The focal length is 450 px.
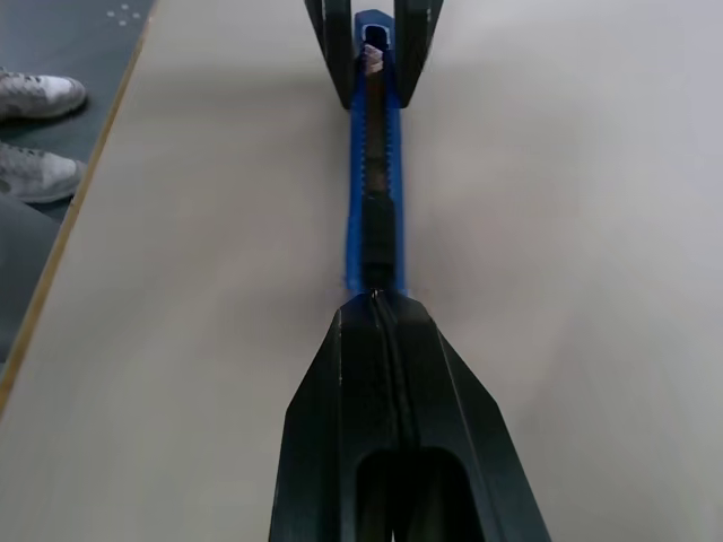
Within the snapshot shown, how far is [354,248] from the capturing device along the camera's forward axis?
0.108 metres

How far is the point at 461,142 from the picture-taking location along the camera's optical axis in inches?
5.31

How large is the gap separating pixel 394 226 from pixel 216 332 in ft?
0.163

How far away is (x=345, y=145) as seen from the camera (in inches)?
5.17

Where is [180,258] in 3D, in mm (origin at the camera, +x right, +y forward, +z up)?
(-44, 111, 3)

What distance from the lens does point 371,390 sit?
6.2cm

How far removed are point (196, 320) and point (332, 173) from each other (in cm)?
5.5

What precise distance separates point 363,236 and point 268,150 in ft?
0.144

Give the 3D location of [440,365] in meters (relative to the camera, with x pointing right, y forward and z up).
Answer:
(0.013, 0.066, -0.014)

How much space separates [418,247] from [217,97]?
0.077m

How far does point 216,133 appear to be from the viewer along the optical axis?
129 millimetres

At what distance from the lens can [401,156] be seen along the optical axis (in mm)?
125

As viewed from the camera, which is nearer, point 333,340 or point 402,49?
point 333,340

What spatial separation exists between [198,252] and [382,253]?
47mm

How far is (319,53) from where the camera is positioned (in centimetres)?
14.4

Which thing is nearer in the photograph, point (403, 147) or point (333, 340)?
point (333, 340)

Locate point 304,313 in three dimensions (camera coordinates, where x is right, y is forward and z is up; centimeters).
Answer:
(-1.3, 10.9, -1.0)

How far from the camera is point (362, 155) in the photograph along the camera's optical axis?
0.121 metres

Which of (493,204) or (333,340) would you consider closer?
(333,340)

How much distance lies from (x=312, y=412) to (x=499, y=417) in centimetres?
2.7

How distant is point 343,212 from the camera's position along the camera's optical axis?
0.122m
